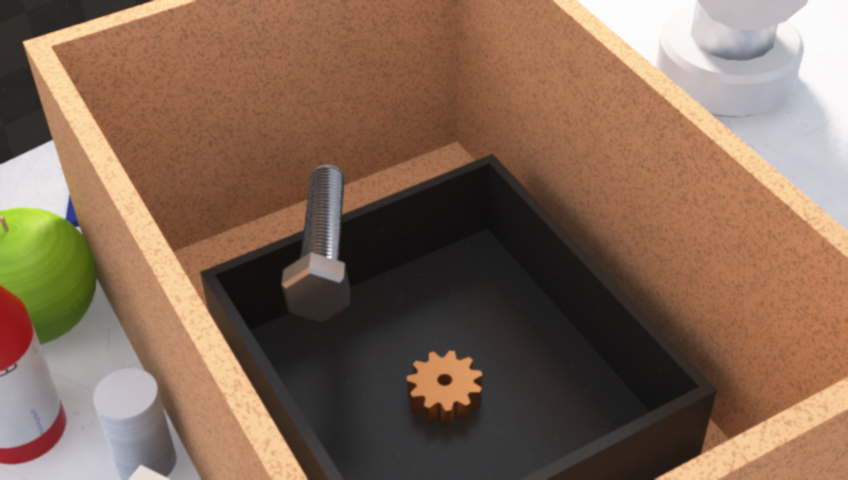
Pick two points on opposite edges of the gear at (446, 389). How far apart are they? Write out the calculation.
True size ≈ 4.0 cm
Edge pixels: (407, 389), (481, 389)
Apparent size = 481 − 407 = 74 px
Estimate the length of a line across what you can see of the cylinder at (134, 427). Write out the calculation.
True size ≈ 5.2 cm
Edge pixels: (118, 370), (146, 467)
Apparent size = √((146 − 118)² + (467 − 370)²) = 101 px
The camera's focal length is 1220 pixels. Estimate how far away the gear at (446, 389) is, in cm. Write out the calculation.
Distance from the camera = focal length × true size ÷ apparent size = 1220 × 4.0 ÷ 74 = 65.9 cm
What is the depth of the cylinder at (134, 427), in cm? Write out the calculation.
Distance from the camera = focal length × true size ÷ apparent size = 1220 × 5.2 ÷ 101 = 62.8 cm
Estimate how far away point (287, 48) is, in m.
0.688
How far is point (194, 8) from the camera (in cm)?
64.0
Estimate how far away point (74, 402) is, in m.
0.665
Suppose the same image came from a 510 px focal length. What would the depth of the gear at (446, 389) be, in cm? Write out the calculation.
Distance from the camera = focal length × true size ÷ apparent size = 510 × 4.0 ÷ 74 = 27.6 cm
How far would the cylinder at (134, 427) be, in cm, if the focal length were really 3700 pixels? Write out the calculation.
Distance from the camera = focal length × true size ÷ apparent size = 3700 × 5.2 ÷ 101 = 190.5 cm
